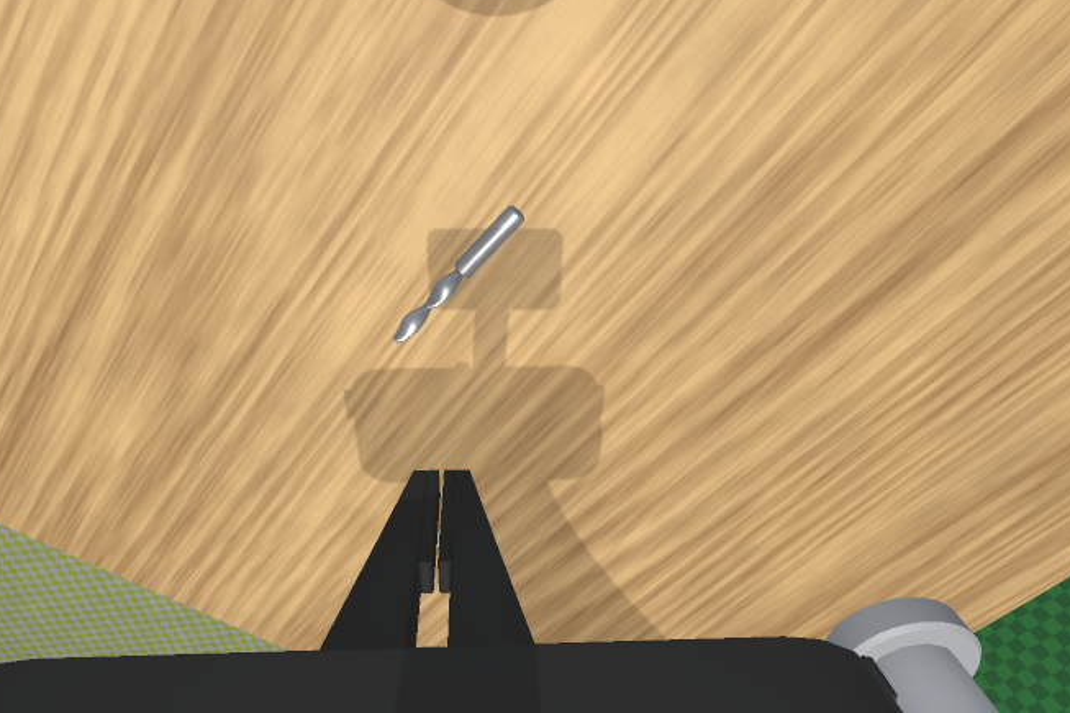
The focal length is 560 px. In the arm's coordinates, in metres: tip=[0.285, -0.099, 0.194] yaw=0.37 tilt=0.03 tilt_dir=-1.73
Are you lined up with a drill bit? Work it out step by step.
Drill bit: pixel (462, 269)
Going straight down, the gripper lands at: (462, 250)
Gap right in the picture ~ 0.000 m
Gap up in the picture ~ -0.005 m
Picture right, in the arm's axes = (cos(yaw), sin(yaw)) = (cos(0.37), sin(0.37)) = (0.932, 0.362)
Picture up, in the arm's axes = (-sin(yaw), cos(yaw)) = (-0.362, 0.932)
Move = gap right * picture right + gap up * picture up = 0.000 * (0.932, 0.362) + (-0.005) * (-0.362, 0.932) = (0.002, -0.005) m
Goal = tip + move = (0.285, -0.099) + (0.002, -0.005) = (0.287, -0.104) m
Length of the move = sqrt(0.002**2 + (-0.005)**2) = 0.005 m
Lined up (within 0.02 m)? 0.005 < 0.02, so yes
